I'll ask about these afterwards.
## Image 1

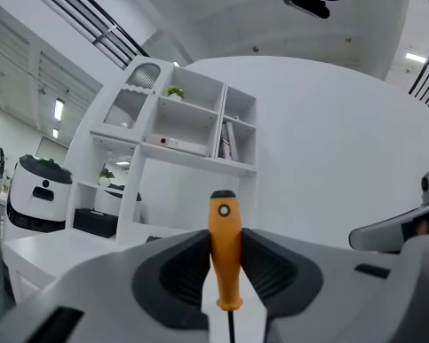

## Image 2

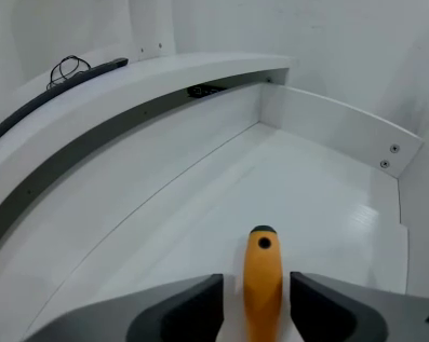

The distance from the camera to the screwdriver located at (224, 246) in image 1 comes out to 3.8 in.
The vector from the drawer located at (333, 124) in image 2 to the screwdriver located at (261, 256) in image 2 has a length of 9.6 in.
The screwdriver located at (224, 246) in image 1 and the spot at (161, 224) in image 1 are 55.2 in apart.
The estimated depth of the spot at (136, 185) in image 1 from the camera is 27.4 in.
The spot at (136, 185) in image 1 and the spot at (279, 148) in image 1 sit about 41.4 in from each other.
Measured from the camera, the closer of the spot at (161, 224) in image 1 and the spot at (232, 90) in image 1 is the spot at (232, 90) in image 1.
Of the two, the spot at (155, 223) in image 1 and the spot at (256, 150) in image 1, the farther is the spot at (155, 223) in image 1.
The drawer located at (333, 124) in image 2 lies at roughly 8.5 in from the camera.
